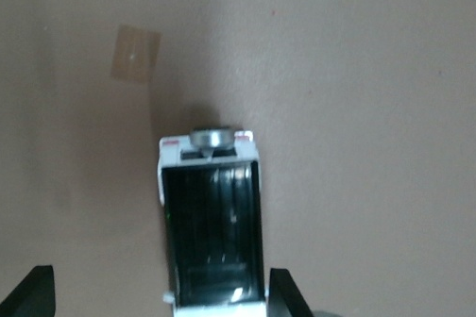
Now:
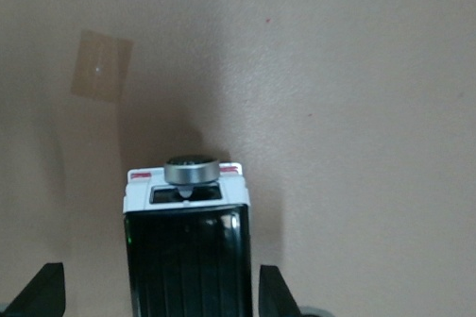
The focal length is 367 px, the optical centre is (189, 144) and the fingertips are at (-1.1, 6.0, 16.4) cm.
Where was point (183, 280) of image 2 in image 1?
[207, 222]
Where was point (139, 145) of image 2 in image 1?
[167, 119]
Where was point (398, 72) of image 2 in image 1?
[385, 54]
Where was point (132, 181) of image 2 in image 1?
[164, 147]
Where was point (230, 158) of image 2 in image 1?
[243, 128]
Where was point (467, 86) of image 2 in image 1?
[445, 65]
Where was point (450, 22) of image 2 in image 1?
[430, 10]
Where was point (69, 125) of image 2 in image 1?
[109, 103]
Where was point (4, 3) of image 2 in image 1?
[54, 4]
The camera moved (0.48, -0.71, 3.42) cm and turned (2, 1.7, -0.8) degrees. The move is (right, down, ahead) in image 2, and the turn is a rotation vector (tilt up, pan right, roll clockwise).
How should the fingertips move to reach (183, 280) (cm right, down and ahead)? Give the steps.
In image 1: (207, 222)
Lens distortion: small
Without the rotation = (207, 222) rotated by (-2, -1.7, 0.8) degrees = (195, 236)
Parallax in y = 236 − 280 = -44 px
Pixels from centre = 236 − 144 = 92 px
Depth = (focal length × move down − pixels from centre × move ahead) / parallax = (367 × (-0.71) − 92 × 3.42) / (-44) = (-260.57 − 314.64) / (-44) = -575.21 / (-44) = 13.1 cm
Right of the camera = (x − centre x) × depth / focal length = (183 − 189) × 13.1 / 367 = -0.2 cm
Down from the camera = (y − centre y) × depth / focal length = (280 − 144) × 13.1 / 367 = 4.9 cm
From the fingertips = (right, down, depth) − fingertips = (-0.2, 4.9, 13.1) − (-1.1, 6.0, 16.4) = (0.9, -1.1, -3.3) cm
Between the fingers? maybe
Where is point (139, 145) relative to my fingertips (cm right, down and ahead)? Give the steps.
In image 1: (167, 119)
Lens distortion: small
Without the rotation = (167, 119) rotated by (-2, -1.7, 0.8) degrees = (156, 131)
Parallax in x = 156 − 139 = 17 px
Pixels from centre = 156 − 189 = -33 px
Depth = (focal length × move right − pixels from centre × move ahead) / parallax = (367 × 0.48 − (-33) × 3.42) / 17 = (176.16 − (-112.86)) / 17 = 289.02 / 17 = 17.0 cm
Right of the camera = (x − centre x) × depth / focal length = (139 − 189) × 17.0 / 367 = -2.3 cm
Down from the camera = (y − centre y) × depth / focal length = (145 − 144) × 17.0 / 367 = 0.0 cm
From the fingertips = (right, down, depth) − fingertips = (-2.3, 0.0, 17.0) − (-1.1, 6.0, 16.4) = (-1.2, -6.0, 0.6) cm
Between the fingers? no
